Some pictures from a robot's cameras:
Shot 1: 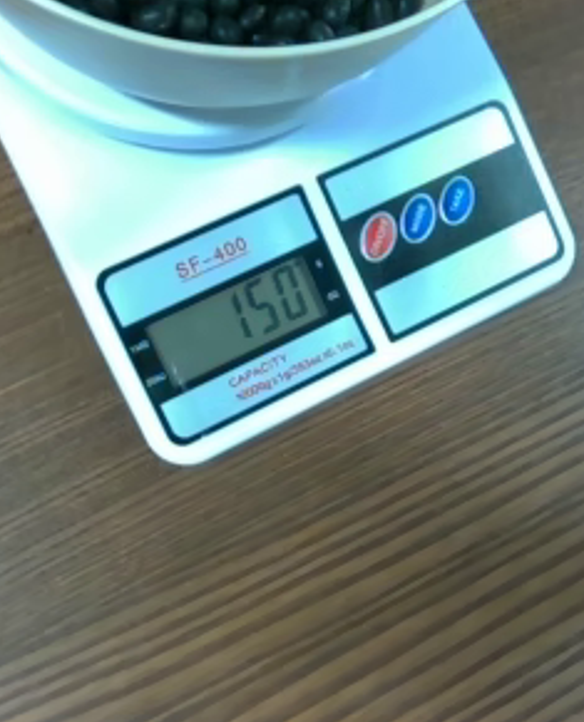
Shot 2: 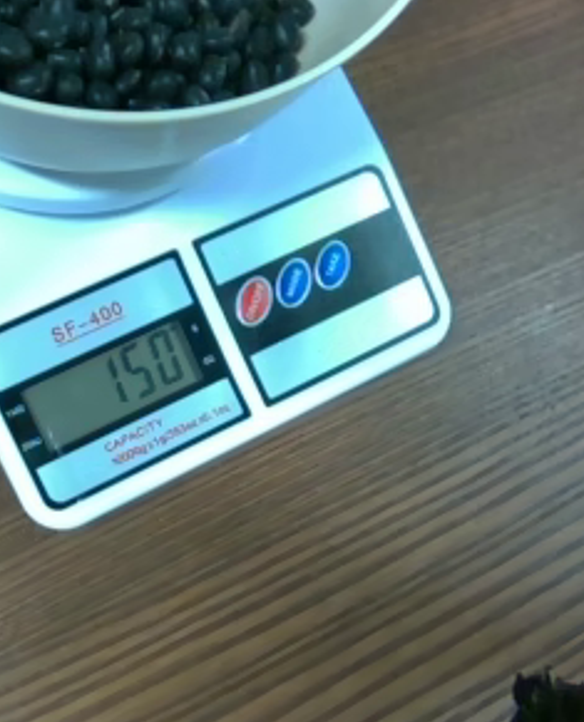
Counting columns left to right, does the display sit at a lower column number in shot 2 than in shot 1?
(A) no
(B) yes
(B) yes
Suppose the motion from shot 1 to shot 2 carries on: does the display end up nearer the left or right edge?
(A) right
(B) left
(B) left
